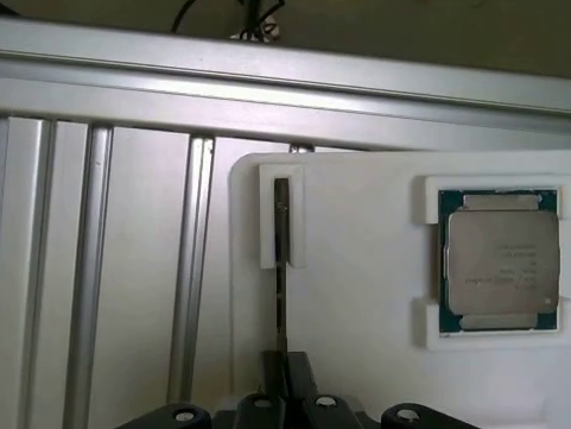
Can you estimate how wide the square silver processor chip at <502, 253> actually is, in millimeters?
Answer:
Measured across, the square silver processor chip at <502, 253> comes to 42 millimeters.
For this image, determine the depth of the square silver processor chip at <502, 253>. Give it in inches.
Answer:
Looking through the camera, the square silver processor chip at <502, 253> is about 6.7 inches away.
